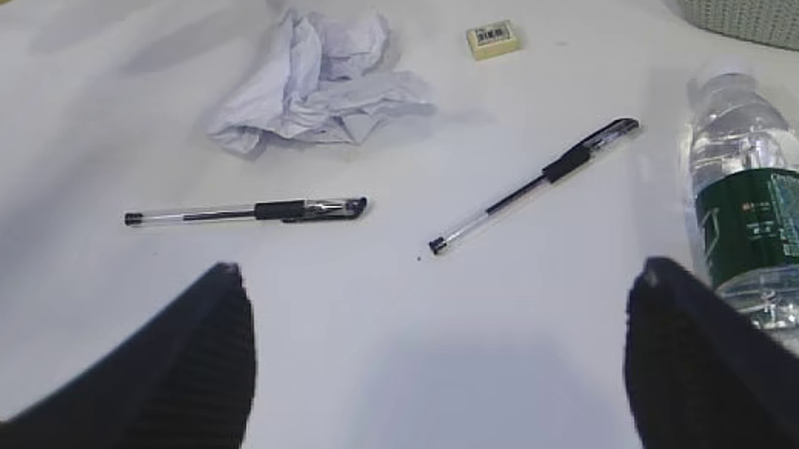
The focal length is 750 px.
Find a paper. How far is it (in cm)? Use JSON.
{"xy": [317, 89], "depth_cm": 46.7}
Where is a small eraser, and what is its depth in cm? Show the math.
Pixel: (491, 40)
Endpoints: (470, 46), (516, 33)
Span in pixels = sqrt((516 - 470)**2 + (46 - 33)**2) = 48 px
Real span ~ 3.4 cm
Distance from the camera = focal length * real span / span in pixels = 750 * 3.4 / 48 = 53.1 cm
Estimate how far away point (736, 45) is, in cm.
50.7
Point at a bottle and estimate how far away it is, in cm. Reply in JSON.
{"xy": [772, 260], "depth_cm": 34.5}
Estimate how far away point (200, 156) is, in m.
0.504
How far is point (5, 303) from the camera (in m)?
0.452
